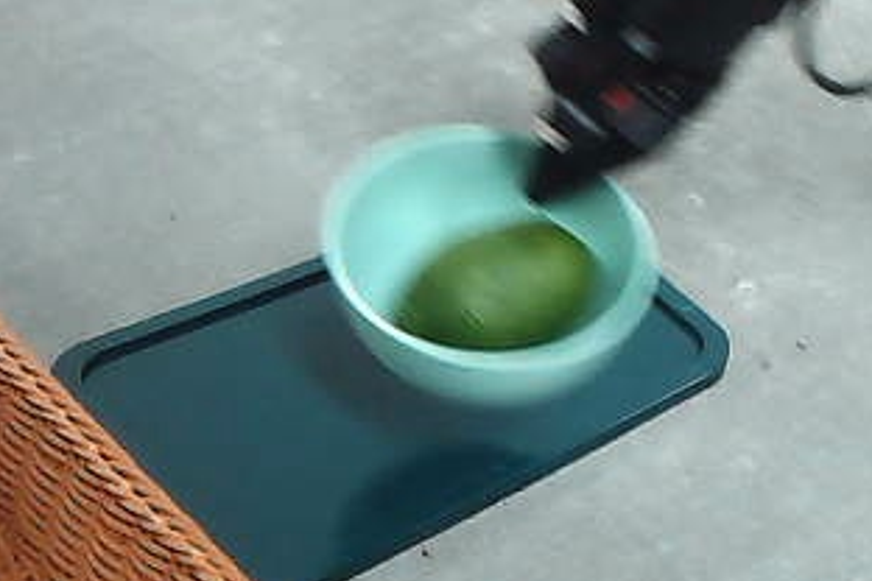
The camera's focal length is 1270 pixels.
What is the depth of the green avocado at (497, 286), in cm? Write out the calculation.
Real size ≈ 7.5 cm
Edges: (409, 286), (596, 286)
Size in pixels = 596 - 409 = 187 px
Distance from the camera = focal length * real size / size in pixels = 1270 * 7.5 / 187 = 50.9 cm
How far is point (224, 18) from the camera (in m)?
0.741
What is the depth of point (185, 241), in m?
0.599
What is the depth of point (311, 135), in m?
0.669
